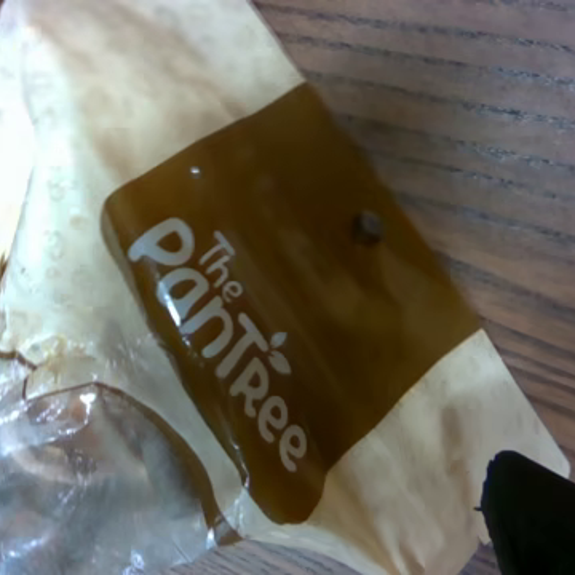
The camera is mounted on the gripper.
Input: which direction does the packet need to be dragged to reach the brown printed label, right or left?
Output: right
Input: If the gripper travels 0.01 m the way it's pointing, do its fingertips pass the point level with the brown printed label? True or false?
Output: false
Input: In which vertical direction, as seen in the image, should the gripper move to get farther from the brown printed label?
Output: down
